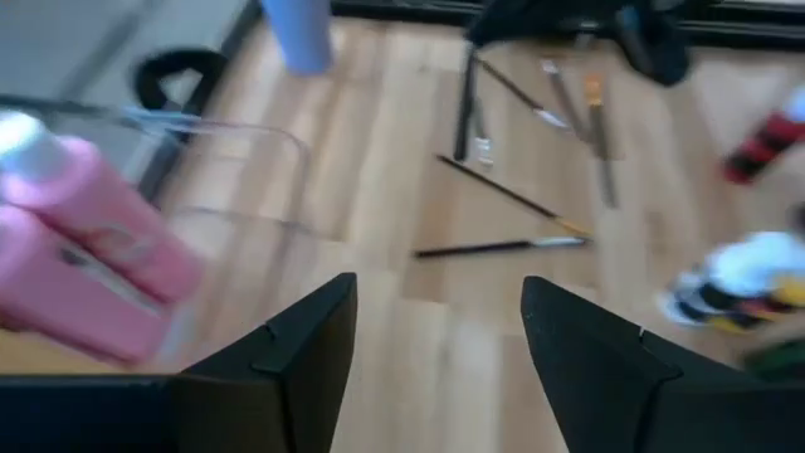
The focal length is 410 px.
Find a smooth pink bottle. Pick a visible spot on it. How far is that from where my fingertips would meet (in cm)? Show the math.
Where the fingertips would meet: at (443, 301), depth ≈ 11.0 cm
Smooth pink bottle: at (63, 183), depth ≈ 21.4 cm
Ahead = object depth − fingertip depth = 21.4 − 11.0 = 10.4 cm
Right of the fingertips ≈ -19.2 cm
Down from the fingertips ≈ -4.4 cm
Straight-line distance = √(ahead² + right² + down²) = √(10.4² + (-19.2)² + (-4.4)²) = 22.3 cm
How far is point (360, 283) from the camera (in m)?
0.337
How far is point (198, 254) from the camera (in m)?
0.350
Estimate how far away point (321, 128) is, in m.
0.429
